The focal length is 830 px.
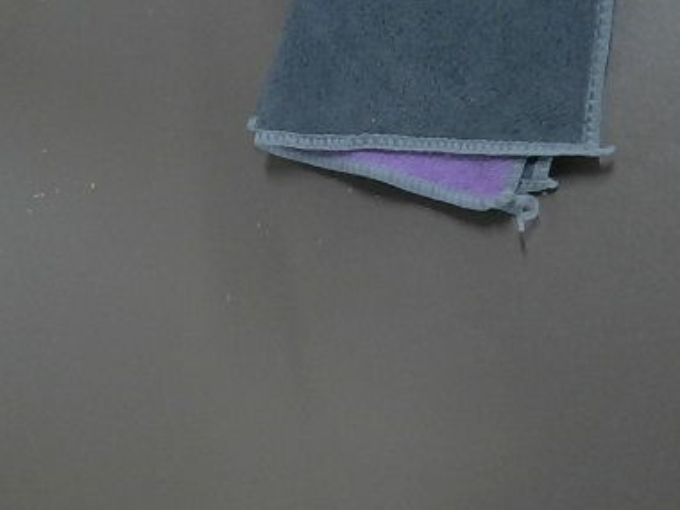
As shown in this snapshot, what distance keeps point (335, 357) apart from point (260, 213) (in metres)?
0.067

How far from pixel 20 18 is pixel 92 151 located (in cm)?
8.2

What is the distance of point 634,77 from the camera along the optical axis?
290 millimetres

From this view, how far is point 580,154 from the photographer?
285mm

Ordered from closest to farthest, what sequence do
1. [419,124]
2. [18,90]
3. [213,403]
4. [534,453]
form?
[534,453] → [419,124] → [213,403] → [18,90]

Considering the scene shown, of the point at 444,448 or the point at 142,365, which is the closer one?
the point at 444,448

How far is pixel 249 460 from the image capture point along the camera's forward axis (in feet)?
1.041

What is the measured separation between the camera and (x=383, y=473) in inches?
11.69

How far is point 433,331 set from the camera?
11.80 inches

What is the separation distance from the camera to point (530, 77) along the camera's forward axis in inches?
11.66

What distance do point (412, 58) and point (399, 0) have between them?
24mm

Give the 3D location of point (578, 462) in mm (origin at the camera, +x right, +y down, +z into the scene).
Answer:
(81, 70, 272)

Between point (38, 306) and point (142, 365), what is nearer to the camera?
point (142, 365)

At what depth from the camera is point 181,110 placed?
1.177 feet

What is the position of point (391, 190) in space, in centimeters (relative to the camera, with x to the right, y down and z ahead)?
(2.0, -2.5, 31.7)

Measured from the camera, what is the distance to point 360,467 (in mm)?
300

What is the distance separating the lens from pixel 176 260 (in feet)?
1.136

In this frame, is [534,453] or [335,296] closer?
[534,453]

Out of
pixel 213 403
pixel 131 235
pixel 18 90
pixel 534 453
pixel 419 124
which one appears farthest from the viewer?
pixel 18 90

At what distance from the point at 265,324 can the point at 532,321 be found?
0.104m

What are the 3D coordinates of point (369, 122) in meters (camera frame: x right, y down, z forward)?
(0.011, -0.050, 0.314)

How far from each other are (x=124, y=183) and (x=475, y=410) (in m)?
0.180

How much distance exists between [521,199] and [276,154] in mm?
99
